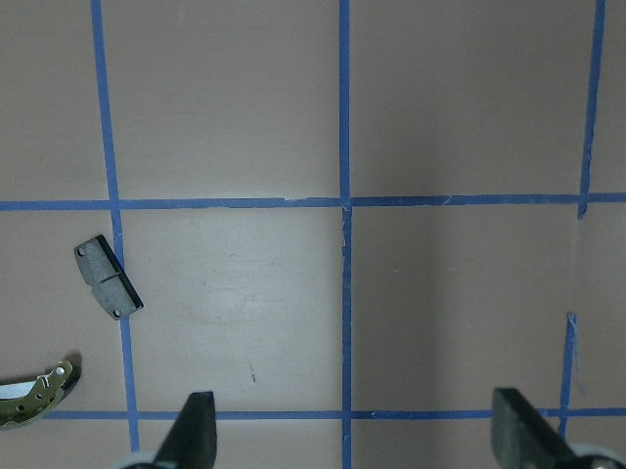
[INFO] the point at <391, 127> camera distance: 17.7 in.
[INFO] the point at <452, 299> ↔ the point at <102, 205> distance: 14.9 in.
[INFO] Euclidean the point at <371, 144>–the point at <328, 313>: 7.2 in.
[INFO] camera depth of the point at <102, 205>: 18.4 in.
